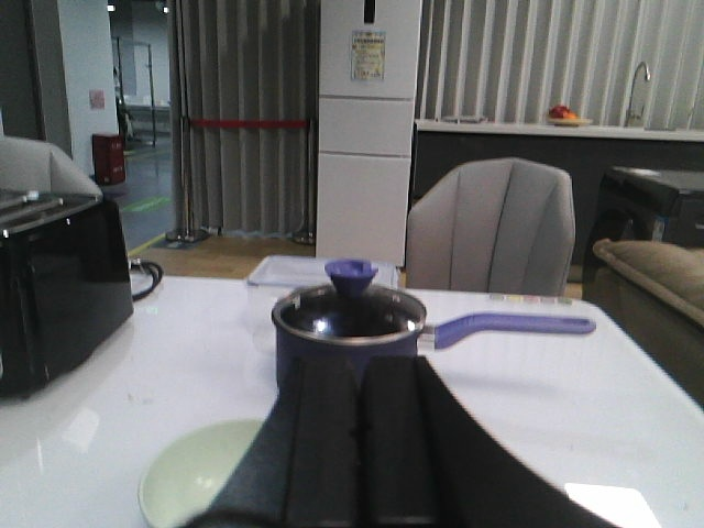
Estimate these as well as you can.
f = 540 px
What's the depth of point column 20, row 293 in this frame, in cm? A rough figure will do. 54 centimeters
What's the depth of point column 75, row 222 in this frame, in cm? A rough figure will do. 62 centimeters
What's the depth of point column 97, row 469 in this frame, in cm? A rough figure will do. 47 centimeters
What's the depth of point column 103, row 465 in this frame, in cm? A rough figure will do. 48 centimeters
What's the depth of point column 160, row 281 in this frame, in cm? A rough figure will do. 92 centimeters
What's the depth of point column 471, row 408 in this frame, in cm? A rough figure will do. 59 centimeters
